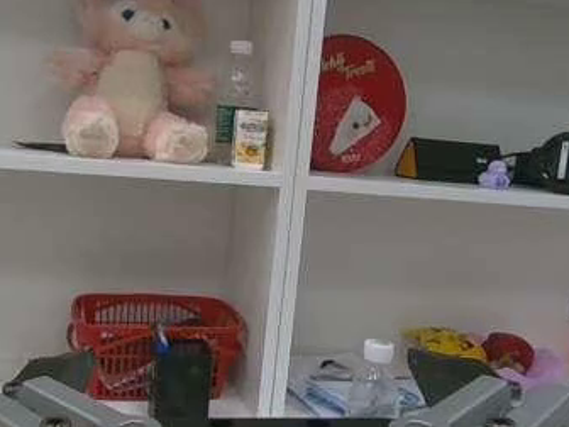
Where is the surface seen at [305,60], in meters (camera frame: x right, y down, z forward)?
(0.026, -0.199, 0.868)

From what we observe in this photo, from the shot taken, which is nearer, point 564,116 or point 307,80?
point 307,80

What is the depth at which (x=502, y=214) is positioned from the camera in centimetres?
127.8

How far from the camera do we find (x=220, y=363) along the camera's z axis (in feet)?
3.139

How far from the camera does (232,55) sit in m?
0.951

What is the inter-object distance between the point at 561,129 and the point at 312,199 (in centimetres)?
51.2

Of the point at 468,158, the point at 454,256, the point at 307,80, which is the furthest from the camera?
the point at 454,256

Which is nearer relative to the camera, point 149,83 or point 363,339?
point 149,83

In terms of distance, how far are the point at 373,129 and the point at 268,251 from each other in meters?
0.302

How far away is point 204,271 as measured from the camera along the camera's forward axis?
111.2 cm

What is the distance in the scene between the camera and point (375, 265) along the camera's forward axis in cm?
121.3

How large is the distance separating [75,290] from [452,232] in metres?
0.683

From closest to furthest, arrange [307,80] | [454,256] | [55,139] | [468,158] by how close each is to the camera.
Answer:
[307,80] < [55,139] < [468,158] < [454,256]

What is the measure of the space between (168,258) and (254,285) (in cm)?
19.7

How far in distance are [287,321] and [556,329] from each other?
0.704 meters

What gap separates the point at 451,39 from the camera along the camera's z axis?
47.01 inches

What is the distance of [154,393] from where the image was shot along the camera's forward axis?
844 millimetres

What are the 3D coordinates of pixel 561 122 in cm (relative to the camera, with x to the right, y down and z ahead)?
(51.4, -17.0, 128.9)

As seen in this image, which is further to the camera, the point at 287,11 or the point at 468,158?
the point at 468,158

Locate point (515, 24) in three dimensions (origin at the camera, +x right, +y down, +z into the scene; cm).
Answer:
(41.3, -34.0, 123.1)

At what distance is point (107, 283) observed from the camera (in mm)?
1061

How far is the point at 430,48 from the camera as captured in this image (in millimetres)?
1184

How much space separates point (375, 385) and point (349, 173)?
42.5 cm
